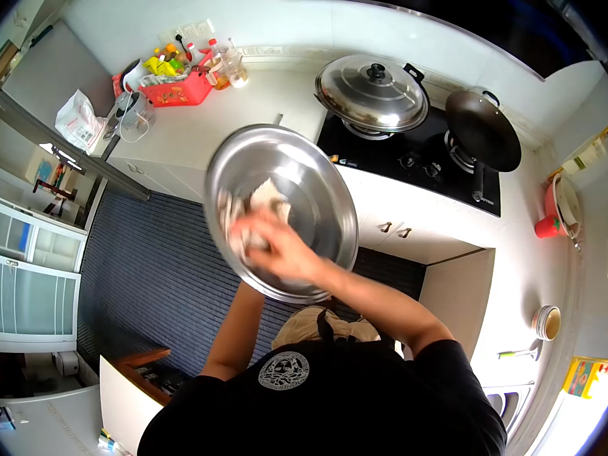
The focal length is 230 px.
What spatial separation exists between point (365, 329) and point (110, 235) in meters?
2.245

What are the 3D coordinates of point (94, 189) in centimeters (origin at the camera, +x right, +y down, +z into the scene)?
(-220.6, -43.2, 171.3)

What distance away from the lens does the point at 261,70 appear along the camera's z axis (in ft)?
2.812

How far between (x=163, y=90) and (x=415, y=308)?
122.6 cm

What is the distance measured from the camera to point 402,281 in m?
1.365

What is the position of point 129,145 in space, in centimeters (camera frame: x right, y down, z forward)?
(-90.2, -44.1, 91.7)

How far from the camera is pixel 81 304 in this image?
144.5 cm

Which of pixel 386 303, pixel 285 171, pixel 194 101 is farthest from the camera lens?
pixel 194 101

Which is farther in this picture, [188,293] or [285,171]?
[188,293]

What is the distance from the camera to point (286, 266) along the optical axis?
1.039 ft

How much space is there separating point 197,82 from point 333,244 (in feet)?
3.015

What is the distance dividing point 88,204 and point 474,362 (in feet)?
10.490

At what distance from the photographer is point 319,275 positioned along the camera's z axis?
33.0 cm

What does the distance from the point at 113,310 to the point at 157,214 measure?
3.143 feet

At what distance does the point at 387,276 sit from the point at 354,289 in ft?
3.879

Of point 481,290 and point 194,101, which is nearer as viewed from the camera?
point 481,290

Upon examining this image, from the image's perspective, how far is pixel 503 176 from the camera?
2.087 ft

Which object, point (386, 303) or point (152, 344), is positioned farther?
point (152, 344)

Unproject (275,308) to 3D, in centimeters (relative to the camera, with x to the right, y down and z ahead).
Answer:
(-17.8, 50.8, 141.3)

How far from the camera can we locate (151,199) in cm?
162.9

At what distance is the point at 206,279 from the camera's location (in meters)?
1.496

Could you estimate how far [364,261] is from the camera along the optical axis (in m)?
1.471

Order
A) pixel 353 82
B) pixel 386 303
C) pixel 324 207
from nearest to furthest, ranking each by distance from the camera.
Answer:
1. pixel 386 303
2. pixel 324 207
3. pixel 353 82
